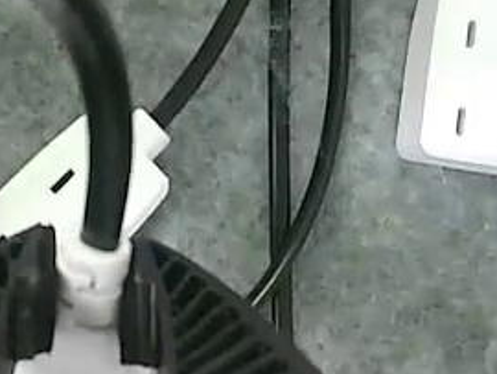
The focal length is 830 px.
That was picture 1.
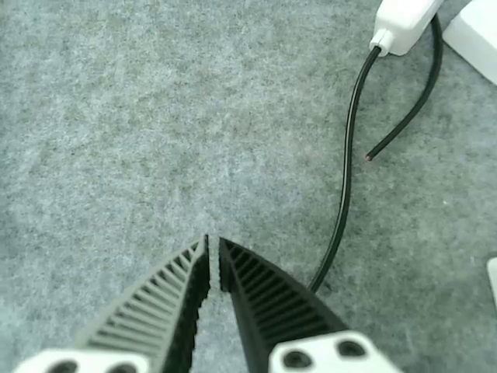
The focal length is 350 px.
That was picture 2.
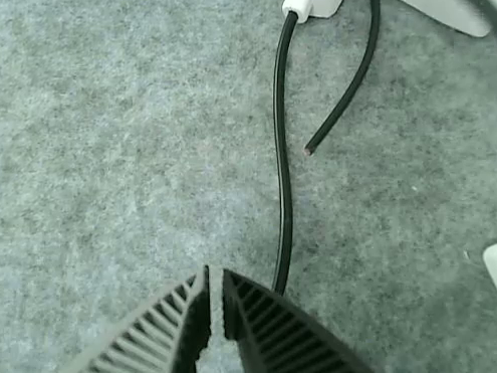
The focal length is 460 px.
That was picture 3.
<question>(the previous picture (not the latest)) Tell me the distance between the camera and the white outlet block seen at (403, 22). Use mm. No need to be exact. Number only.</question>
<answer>148</answer>
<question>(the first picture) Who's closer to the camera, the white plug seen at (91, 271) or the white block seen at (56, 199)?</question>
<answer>white plug</answer>
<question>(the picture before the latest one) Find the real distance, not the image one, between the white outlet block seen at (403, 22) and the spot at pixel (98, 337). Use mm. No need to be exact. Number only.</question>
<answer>157</answer>
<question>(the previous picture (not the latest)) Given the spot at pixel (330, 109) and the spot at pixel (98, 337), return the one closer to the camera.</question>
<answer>spot at pixel (98, 337)</answer>
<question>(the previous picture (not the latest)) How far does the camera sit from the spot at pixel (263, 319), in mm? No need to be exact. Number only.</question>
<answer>86</answer>
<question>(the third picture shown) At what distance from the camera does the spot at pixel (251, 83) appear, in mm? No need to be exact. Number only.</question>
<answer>171</answer>
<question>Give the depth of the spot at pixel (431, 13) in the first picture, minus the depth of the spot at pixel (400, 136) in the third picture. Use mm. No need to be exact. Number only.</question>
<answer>75</answer>
